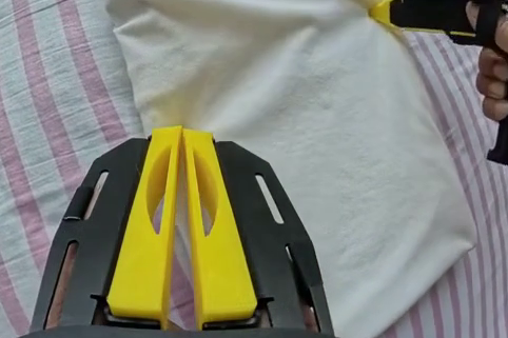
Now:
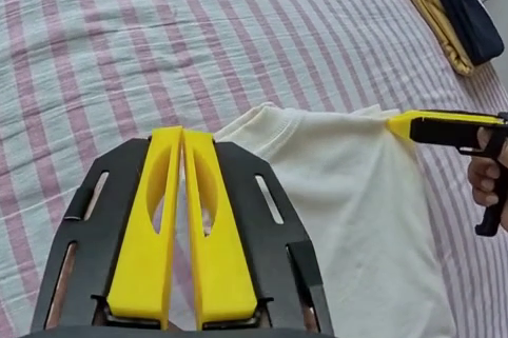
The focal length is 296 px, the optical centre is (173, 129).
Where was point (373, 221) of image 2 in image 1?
[345, 63]
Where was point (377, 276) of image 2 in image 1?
[359, 130]
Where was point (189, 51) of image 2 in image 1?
out of view
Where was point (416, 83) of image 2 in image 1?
out of view
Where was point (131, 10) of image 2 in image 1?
out of view
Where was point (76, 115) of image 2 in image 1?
out of view
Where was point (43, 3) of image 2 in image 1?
out of view
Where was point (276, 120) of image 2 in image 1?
out of view
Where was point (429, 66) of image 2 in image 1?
out of view
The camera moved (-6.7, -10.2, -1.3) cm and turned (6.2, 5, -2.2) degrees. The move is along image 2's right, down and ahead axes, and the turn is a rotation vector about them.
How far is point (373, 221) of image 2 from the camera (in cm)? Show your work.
In image 1: (345, 63)
Lens distortion: too large to triangulate
Estimated depth ≈ 21.6 cm
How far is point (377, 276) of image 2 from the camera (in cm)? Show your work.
In image 1: (359, 130)
Lens distortion: too large to triangulate
Estimated depth ≈ 20.0 cm
